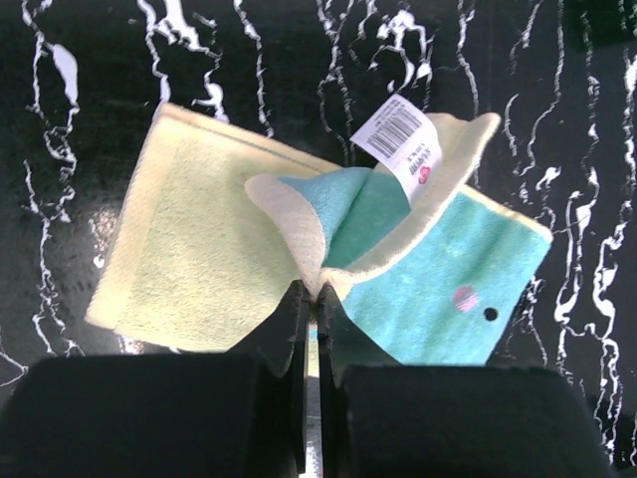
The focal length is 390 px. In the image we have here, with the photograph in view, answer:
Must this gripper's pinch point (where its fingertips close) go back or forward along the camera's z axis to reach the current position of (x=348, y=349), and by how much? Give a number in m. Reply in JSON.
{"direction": "back", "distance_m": 0.066}

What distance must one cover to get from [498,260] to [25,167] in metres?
0.27

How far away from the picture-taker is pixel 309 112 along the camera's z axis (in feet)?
0.73

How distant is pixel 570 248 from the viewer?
0.976 feet

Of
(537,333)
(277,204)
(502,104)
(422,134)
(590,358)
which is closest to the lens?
(277,204)

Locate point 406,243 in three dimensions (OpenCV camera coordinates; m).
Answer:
(0.039, 0.000, 0.175)

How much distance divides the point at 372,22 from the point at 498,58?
3.53 inches

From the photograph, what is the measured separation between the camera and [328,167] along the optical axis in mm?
229

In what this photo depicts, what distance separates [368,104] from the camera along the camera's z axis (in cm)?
23.1

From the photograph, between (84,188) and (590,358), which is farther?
(590,358)

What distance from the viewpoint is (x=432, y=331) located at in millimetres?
237

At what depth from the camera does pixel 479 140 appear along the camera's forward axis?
191mm

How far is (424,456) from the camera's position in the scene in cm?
3.0

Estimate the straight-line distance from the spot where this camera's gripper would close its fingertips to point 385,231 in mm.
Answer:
63

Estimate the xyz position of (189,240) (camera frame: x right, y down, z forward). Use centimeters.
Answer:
(-6.9, -0.1, 20.4)

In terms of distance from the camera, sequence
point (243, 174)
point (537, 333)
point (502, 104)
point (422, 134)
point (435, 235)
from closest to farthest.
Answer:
point (422, 134)
point (243, 174)
point (435, 235)
point (502, 104)
point (537, 333)

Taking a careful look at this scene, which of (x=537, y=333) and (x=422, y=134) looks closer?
(x=422, y=134)

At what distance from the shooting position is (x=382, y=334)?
230 mm

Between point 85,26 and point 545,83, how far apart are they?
0.28m

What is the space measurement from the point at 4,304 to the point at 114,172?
8.7cm

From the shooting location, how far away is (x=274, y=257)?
0.703 ft

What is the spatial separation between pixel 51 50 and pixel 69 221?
8.2cm

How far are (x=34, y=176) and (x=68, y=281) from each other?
2.17 inches

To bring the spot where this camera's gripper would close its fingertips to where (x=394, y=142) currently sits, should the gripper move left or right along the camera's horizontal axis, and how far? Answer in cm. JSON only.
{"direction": "right", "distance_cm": 3.7}

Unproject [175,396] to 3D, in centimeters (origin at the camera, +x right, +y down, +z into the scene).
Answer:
(-1.2, 1.3, 3.2)

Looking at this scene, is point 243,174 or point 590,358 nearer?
point 243,174

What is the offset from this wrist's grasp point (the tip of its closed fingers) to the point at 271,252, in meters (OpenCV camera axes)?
(-0.025, -0.014, 0.065)
